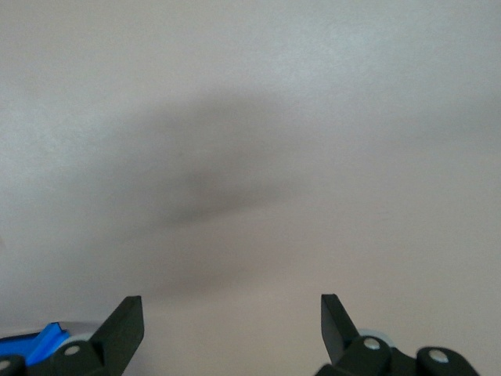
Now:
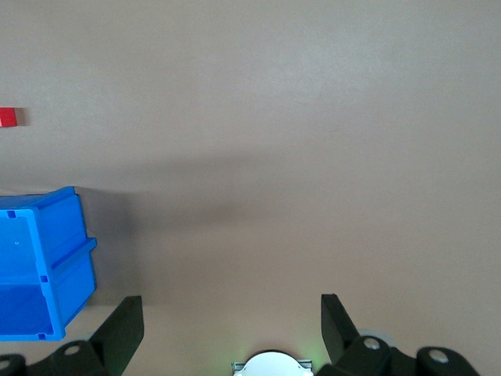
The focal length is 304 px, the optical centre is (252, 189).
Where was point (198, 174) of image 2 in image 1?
[210, 292]
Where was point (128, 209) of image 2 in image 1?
hidden
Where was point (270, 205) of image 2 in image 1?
[307, 315]
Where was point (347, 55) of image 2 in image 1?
[391, 123]
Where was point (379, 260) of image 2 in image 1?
hidden
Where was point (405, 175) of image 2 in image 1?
[483, 261]
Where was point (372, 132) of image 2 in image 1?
[434, 216]
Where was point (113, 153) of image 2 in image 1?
[99, 280]
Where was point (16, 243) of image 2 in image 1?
out of view
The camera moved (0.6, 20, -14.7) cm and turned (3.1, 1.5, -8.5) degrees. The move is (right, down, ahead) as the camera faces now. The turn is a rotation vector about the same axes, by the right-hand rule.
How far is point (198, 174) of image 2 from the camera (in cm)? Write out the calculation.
In image 1: (210, 292)
Lens distortion: small
Without the rotation = (210, 292) rotated by (-3.1, -1.5, 8.5) degrees = (185, 303)
Shift in y = 303 − 174 = 129 px
Pixels from centre = 303 − 189 = 114 px
Depth = (focal length × move down − pixels from centre × move ahead) / shift = (304 × 20 − 114 × (-14.7)) / 129 = (6080 − (-1675.8)) / 129 = 7755.8 / 129 = 60.1 cm
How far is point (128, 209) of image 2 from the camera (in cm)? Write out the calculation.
In image 1: hidden, so can't triangulate
Depth ≈ 62.8 cm
